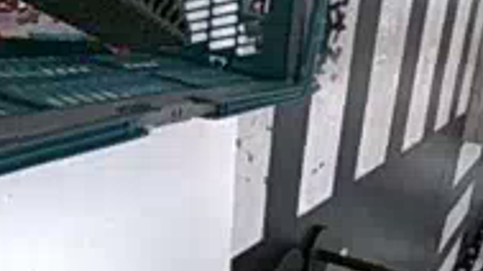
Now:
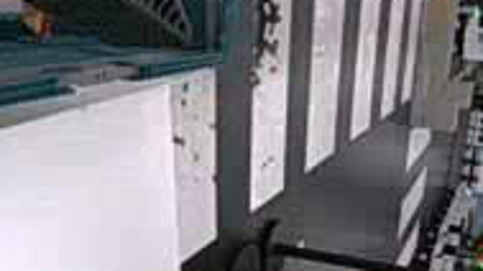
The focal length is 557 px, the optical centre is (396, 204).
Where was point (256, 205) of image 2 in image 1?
[304, 210]
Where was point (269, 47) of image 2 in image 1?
[332, 54]
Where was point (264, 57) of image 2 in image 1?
[326, 64]
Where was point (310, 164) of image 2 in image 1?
[360, 172]
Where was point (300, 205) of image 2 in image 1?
[346, 213]
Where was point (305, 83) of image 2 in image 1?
[363, 91]
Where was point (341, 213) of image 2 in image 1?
[385, 223]
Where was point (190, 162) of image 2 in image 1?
[244, 162]
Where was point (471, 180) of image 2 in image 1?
out of view
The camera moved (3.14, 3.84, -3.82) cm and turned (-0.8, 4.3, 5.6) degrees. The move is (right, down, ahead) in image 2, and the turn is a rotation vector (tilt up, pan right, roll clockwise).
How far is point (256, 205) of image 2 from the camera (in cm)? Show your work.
Match in image 1: (304, 210)
Lens distortion: small
Corrected for the turn = (304, 210) rotated by (0.8, -4.3, -5.6) degrees = (261, 213)
Parallax in y = 213 - 205 = 8 px, too small to triangulate
Depth by eye ~ 280.8 cm
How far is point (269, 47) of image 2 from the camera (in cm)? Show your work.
Match in image 1: (332, 54)
Lens distortion: small
Corrected for the turn = (332, 54) rotated by (0.8, -4.3, -5.6) degrees = (274, 53)
Parallax in y = 53 - 47 = 6 px, too small to triangulate
Depth by eye ~ 261.8 cm
